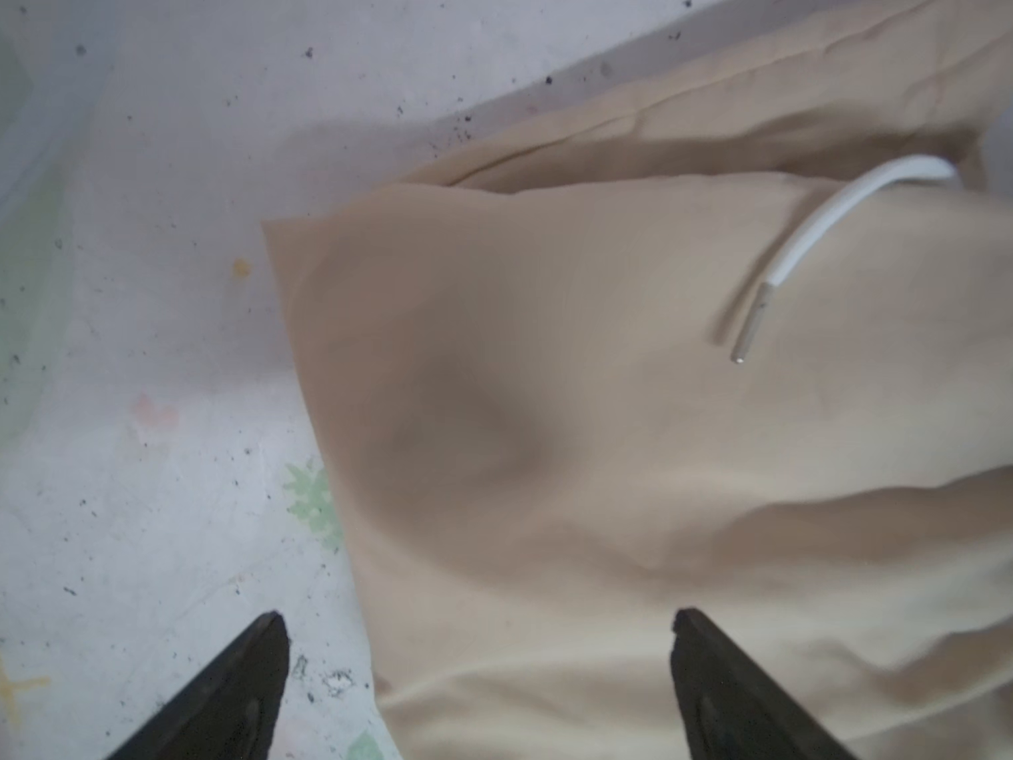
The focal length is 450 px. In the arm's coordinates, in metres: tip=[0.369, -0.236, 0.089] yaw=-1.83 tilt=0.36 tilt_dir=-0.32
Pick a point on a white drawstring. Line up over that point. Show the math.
White drawstring: at (918, 168)
Where the gripper would land: (477, 572)
Gap right in the image ≈ 0.105 m
Gap up in the image ≈ 0.097 m
Image right, in the arm's axes = (cos(yaw), sin(yaw)) = (cos(-1.83), sin(-1.83)) = (-0.256, -0.967)
Image up, in the arm's axes = (-sin(yaw), cos(yaw)) = (0.967, -0.256)
Move = gap right × image right + gap up × image up = 0.105 × (-0.256, -0.967) + 0.097 × (0.967, -0.256) = (0.067, -0.126) m
New position = tip + move = (0.369, -0.236) + (0.067, -0.126) = (0.436, -0.362) m
Length of the move = √(0.067² + (-0.126)²) = 0.143 m
Lined up before the move (within 0.02 m)? 0.143 ≥ 0.02, so no
